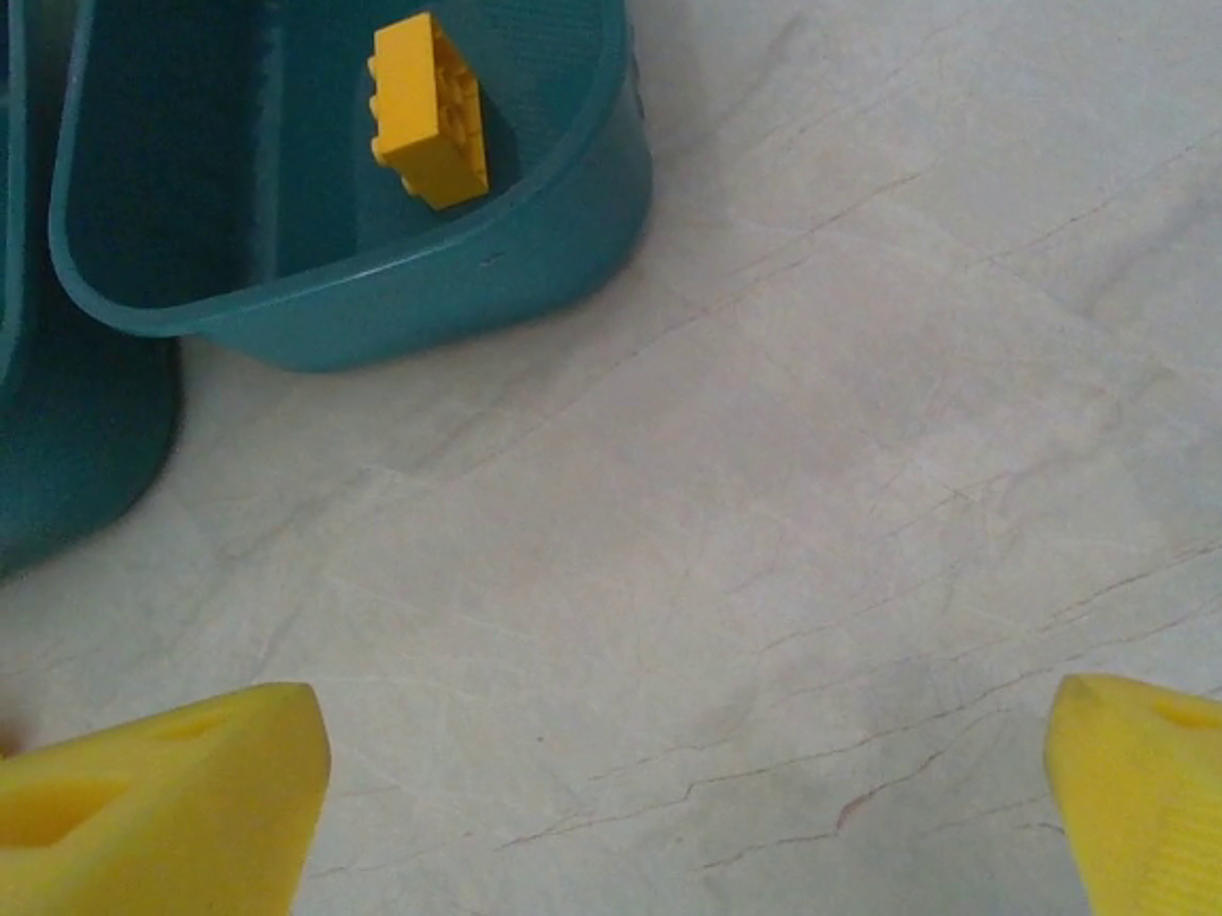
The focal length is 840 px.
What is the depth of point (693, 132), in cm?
25.5
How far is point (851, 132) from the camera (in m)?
0.240
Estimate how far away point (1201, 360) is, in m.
0.194
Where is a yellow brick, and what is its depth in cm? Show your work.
Position in the image: (428, 103)
Edge pixels: (415, 16), (435, 206)
Size in the image = sqrt((435 - 415)**2 + (206 - 16)**2) = 191 px
Actual size ~ 5.7 cm
Depth = focal length * actual size / size in the image = 840 * 5.7 / 191 = 25.1 cm
